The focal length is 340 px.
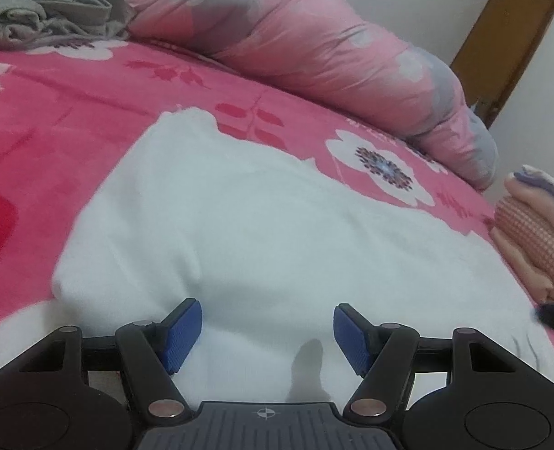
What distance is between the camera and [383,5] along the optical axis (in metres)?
2.117

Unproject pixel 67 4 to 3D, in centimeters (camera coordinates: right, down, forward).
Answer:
(-30.8, -33.1, 36.1)

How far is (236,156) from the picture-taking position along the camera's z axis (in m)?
0.298

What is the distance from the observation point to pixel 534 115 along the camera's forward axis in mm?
1511

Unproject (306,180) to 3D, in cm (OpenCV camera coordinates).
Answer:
(2.8, -4.3, 33.1)

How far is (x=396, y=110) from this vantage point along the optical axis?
0.760m

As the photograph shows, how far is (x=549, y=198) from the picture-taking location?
524 millimetres

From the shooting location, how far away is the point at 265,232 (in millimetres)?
224

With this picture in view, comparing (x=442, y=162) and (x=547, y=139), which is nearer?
(x=442, y=162)

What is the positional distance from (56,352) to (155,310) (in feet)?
0.187

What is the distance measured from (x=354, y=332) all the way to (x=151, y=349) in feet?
0.214

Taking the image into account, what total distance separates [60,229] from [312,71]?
0.607 meters

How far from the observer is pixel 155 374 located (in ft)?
0.234

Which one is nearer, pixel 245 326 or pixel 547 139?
pixel 245 326

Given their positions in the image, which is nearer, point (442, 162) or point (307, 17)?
point (307, 17)

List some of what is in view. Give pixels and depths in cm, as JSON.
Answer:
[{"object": "rolled pink quilt", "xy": [312, 43], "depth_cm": 60.1}, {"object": "pink bedspread", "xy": [15, 148], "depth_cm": 17.8}, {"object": "white garment", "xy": [266, 225], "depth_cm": 23.0}]

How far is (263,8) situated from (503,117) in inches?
76.09

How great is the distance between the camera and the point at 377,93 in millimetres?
706
